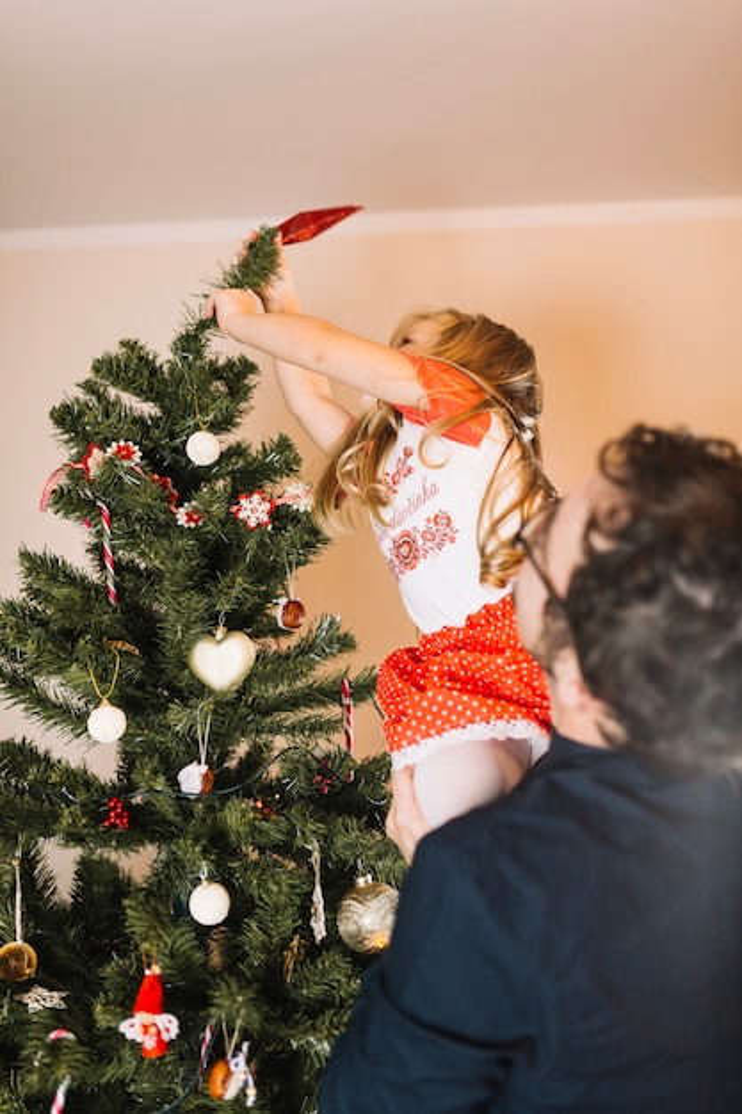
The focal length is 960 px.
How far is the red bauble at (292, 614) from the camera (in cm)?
122.3
